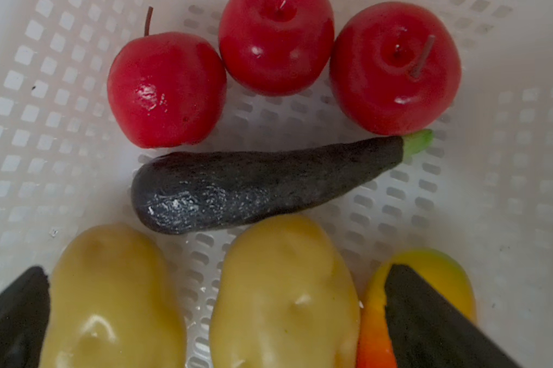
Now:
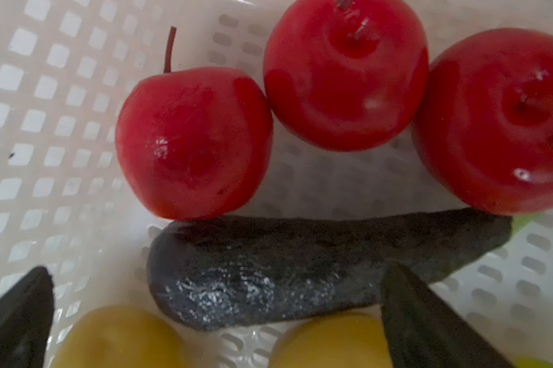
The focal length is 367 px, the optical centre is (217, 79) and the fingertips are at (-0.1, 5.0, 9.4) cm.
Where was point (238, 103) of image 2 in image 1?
[199, 59]
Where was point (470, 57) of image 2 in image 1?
[360, 21]
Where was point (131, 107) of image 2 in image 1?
[120, 60]
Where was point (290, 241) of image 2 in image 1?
[239, 161]
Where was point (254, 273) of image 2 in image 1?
[211, 183]
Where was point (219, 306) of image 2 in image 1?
[185, 209]
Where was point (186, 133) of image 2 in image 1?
[160, 77]
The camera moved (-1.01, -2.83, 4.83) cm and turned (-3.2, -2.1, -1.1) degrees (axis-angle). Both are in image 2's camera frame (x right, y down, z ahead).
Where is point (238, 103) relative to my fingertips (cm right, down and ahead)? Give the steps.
Match in image 1: (199, 59)
Lens distortion: small
Without the rotation = (199, 59) rotated by (3.2, 2.1, 1.1) degrees = (213, 38)
Parallax in y = 38 - 103 = -65 px
Pixels from centre = 38 - 79 = -41 px
Depth = (focal length · move down - pixels from centre · move ahead) / parallax = (367 · (-2.83) - (-41) · 4.83) / (-65) = (-1038.61 - (-198.03)) / (-65) = -840.58 / (-65) = 12.9 cm
Right of the camera = (x - centre x) · depth / focal length = (238 - 217) · 12.9 / 367 = 0.7 cm
Down from the camera = (y - centre y) · depth / focal length = (103 - 79) · 12.9 / 367 = 0.8 cm
Offset = (right, down, depth) - fingertips = (0.7, 0.8, 12.9) - (-0.1, 5.0, 9.4) = (0.8, -4.2, 3.5) cm
Between the fingers? no
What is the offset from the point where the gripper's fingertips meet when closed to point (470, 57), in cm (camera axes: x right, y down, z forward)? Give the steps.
Match in image 1: (360, 21)
Lens distortion: small
Without the rotation = (360, 21) rotated by (3.2, 2.1, 1.1) degrees = (379, 2)
Parallax in x = 379 - 470 = -91 px
Pixels from centre = 379 - 217 = 162 px
Depth = (focal length · move right - pixels from centre · move ahead) / parallax = (367 · (-1.01) - 162 · 4.83) / (-91) = (-370.67 - 782.46) / (-91) = -1153.13 / (-91) = 12.7 cm
Right of the camera = (x - centre x) · depth / focal length = (470 - 217) · 12.7 / 367 = 8.8 cm
Down from the camera = (y - centre y) · depth / focal length = (57 - 79) · 12.7 / 367 = -0.8 cm
Offset = (right, down, depth) - fingertips = (8.8, -0.8, 12.7) - (-0.1, 5.0, 9.4) = (8.9, -5.8, 3.3) cm
Between the fingers? no
